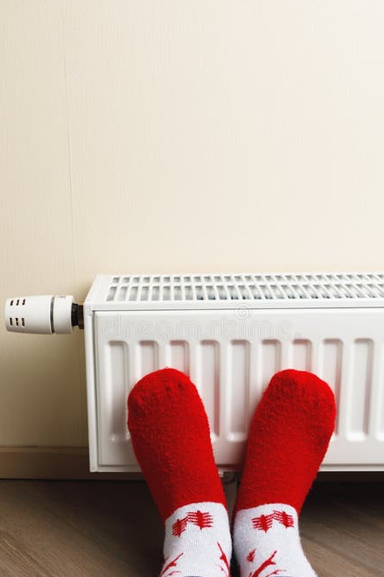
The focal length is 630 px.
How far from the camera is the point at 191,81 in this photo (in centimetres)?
77

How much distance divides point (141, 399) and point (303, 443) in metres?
0.19

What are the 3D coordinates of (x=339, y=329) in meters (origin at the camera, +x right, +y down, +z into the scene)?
(0.16, 0.04, 0.67)

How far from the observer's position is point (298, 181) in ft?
2.61

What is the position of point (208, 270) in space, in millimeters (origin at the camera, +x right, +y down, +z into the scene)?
(22, -22, 821)

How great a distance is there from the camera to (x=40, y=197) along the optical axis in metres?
0.81

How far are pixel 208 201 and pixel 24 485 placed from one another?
18.3 inches

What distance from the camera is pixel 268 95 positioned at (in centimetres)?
77

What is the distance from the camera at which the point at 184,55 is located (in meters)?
0.77

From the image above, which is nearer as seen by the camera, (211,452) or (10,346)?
(211,452)

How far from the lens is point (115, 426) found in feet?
2.32

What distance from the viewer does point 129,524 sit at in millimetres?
782

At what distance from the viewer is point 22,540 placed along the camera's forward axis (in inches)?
29.3

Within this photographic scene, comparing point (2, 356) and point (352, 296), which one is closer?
point (352, 296)

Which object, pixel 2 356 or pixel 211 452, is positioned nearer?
pixel 211 452

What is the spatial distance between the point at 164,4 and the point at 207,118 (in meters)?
0.14

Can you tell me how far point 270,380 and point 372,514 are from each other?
0.87 ft

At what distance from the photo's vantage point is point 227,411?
0.71 metres

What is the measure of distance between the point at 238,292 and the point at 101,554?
1.12ft

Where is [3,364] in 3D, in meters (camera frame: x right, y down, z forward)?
(-0.26, 0.10, 0.86)

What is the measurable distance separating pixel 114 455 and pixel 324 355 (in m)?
0.26
